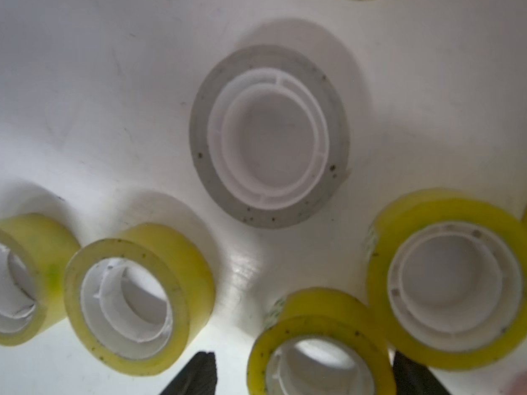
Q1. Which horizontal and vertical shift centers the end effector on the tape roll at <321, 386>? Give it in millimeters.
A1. To line the gripper up with the tape roll at <321, 386>, it should move 8 mm right and 18 mm down.

